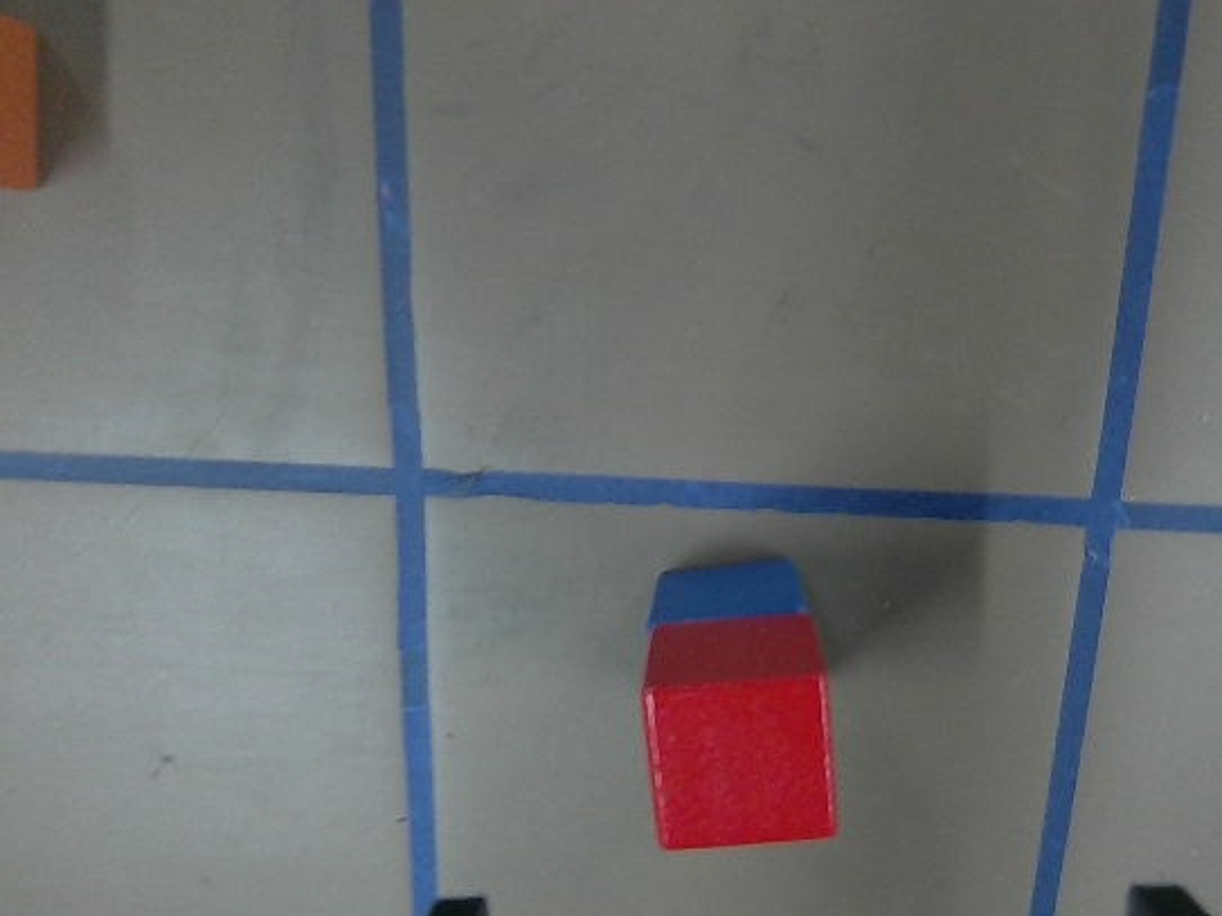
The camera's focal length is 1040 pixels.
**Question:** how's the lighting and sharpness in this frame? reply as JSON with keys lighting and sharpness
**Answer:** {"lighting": "dim and uneven, with soft shadows", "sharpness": "slightly soft and grainy"}

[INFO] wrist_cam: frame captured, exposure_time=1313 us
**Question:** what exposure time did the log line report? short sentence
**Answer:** The logged exposure time was 1313 us.

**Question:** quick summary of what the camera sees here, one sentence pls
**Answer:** A grey surface marked with a grid of blue tape, with a red block on top of a blue one near the bottom and part of an orange block at the top left.

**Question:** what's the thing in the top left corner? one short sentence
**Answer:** It's an orange block, partly cut off by the edge of the frame.

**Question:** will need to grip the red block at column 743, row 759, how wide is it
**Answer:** 4.8 centimeters

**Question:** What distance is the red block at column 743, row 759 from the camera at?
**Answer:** 27.6 centimeters

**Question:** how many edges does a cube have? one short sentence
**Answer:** A cube has 12 edges.

